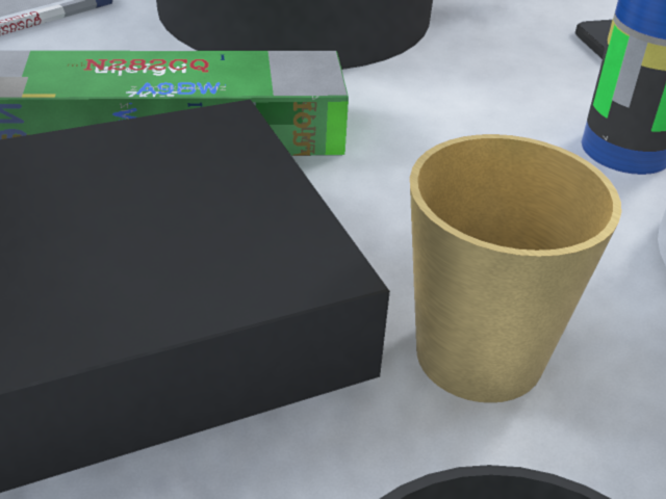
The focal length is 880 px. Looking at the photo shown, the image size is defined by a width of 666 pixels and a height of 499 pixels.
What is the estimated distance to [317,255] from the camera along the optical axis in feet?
1.114

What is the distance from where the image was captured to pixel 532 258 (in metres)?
0.287

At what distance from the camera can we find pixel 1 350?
293 mm

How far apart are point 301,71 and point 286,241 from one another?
0.540ft

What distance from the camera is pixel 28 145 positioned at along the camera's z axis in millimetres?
390

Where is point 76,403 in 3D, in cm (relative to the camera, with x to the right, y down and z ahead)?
(-8.5, 5.1, 29.5)

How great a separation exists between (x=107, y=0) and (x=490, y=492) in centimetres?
49.9

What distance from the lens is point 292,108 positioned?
1.517 feet

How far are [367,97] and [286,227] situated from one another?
0.207m

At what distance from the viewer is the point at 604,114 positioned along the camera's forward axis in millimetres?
477

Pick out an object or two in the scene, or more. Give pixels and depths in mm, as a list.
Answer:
- cup (492,289): 300 mm
- box (154,86): 458 mm

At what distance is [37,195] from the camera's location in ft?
1.184

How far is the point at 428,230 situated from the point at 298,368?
0.074 metres

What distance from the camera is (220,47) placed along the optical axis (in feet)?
1.840

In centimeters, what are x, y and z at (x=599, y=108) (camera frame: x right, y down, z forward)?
(14.7, -7.8, 47.9)
